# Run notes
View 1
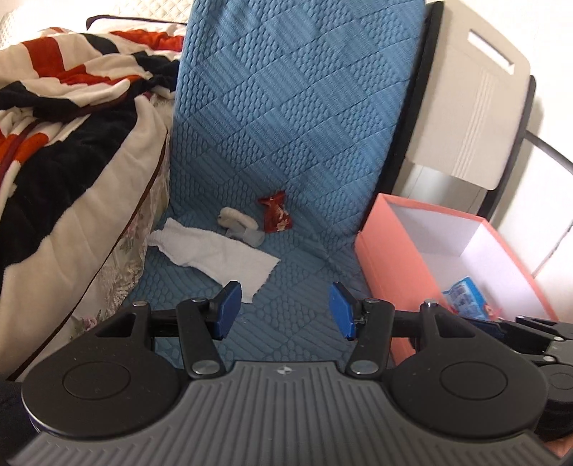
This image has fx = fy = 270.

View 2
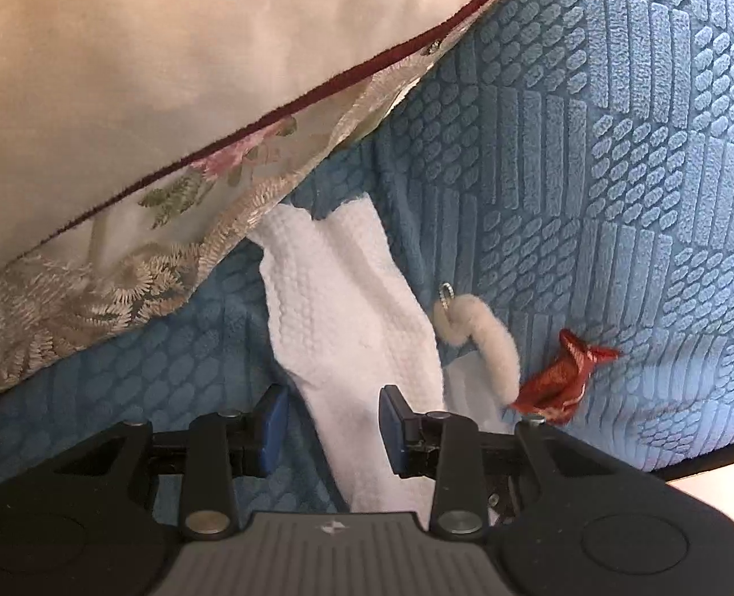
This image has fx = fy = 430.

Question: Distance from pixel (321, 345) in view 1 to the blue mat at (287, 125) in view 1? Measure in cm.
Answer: About 32.1 centimeters

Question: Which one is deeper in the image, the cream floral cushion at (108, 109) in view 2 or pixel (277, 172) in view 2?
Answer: Pixel (277, 172) in view 2

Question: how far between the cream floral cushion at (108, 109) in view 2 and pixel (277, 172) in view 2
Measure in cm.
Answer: About 9.9 centimeters

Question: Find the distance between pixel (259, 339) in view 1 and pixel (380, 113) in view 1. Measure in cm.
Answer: About 37.3 centimeters

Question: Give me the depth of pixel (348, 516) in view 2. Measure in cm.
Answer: About 6.2 centimeters

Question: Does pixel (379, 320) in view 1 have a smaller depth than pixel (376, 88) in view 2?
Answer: Yes

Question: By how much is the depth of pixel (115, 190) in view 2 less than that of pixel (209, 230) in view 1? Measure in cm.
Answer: 36.7 centimeters

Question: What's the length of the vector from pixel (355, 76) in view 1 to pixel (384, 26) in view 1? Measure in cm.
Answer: About 10.3 centimeters

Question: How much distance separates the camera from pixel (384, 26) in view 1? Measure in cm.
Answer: About 31.1 centimeters

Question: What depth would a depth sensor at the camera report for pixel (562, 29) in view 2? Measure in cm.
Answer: About 16.6 centimeters

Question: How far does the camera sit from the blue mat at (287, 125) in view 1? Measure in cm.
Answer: About 39.8 centimeters

